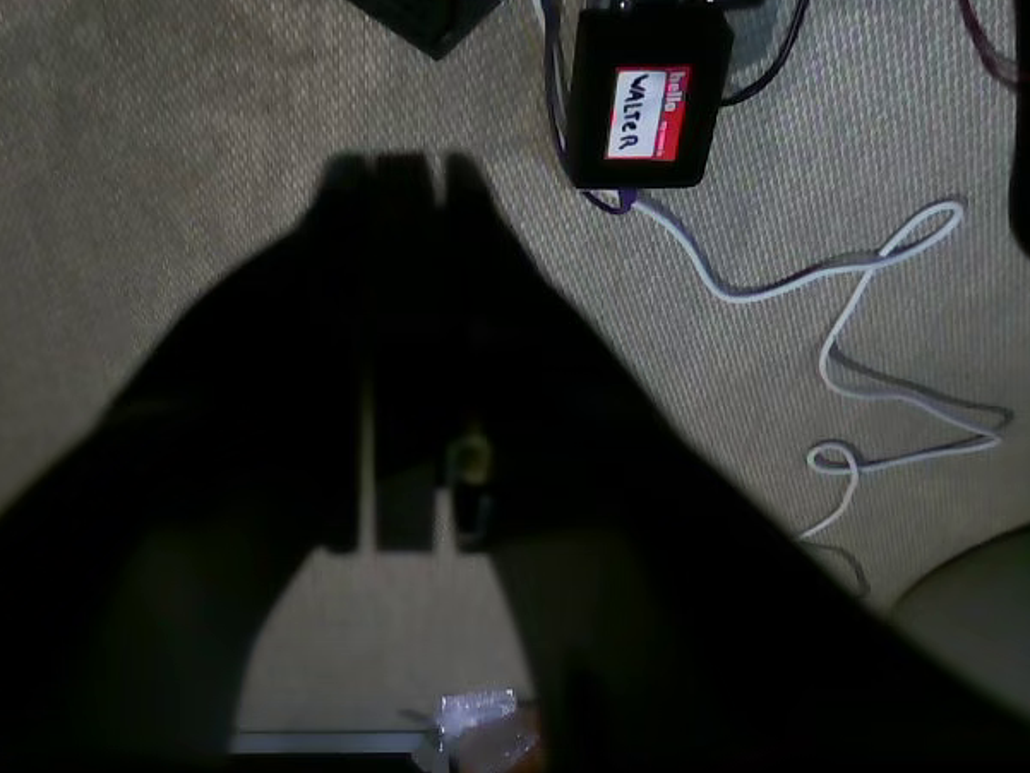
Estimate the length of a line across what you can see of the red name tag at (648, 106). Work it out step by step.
Real span ≈ 6.9 cm
Edges: (641, 159), (654, 68)
Span in the image = √((654 - 641)² + (159 - 68)²) = 92 px
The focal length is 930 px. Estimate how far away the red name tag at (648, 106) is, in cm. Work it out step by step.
Depth = focal length × real span / span in the image = 930 × 6.9 / 92 = 69.8 cm
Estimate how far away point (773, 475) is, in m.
1.130
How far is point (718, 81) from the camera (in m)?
0.653
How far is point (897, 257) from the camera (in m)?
0.901
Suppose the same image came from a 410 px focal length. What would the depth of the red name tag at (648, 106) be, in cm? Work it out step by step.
Depth = focal length × real span / span in the image = 410 × 6.9 / 92 = 30.8 cm
